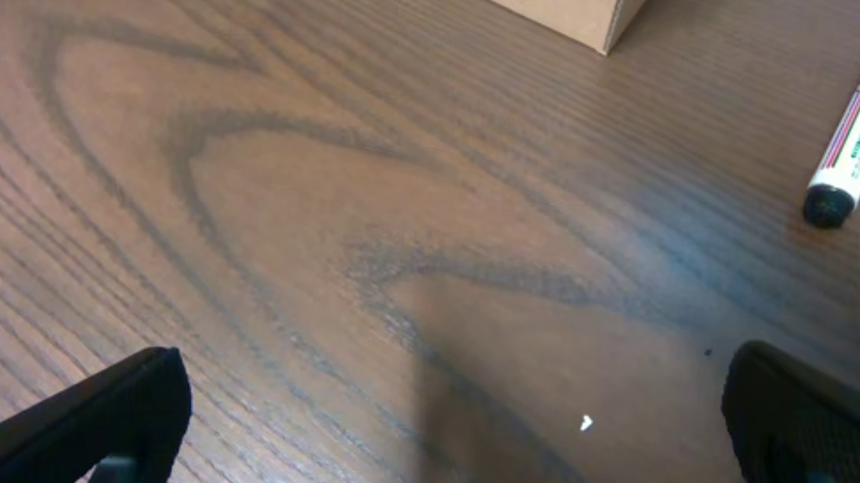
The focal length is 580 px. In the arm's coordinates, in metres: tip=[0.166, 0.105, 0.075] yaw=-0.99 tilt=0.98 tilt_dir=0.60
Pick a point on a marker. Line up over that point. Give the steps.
Marker: at (841, 174)
Spot straight below the gripper: (459, 450)
Gap right in the picture ≈ 0.129 m
Gap up in the picture ≈ 0.083 m
Picture right, in the arm's axes = (cos(yaw), sin(yaw)) = (cos(-0.99), sin(-0.99)) = (0.549, -0.836)
Picture up, in the arm's axes = (-sin(yaw), cos(yaw)) = (0.836, 0.549)
Move = gap right × picture right + gap up × picture up = 0.129 × (0.549, -0.836) + 0.083 × (0.836, 0.549) = (0.140, -0.062) m
Target = tip + move = (0.166, 0.105) + (0.140, -0.062) = (0.306, 0.043) m
Length of the move = √(0.140² + (-0.062)²) = 0.153 m
Lined up to begin with (within 0.02 m)? 0.153 ≥ 0.02, so no
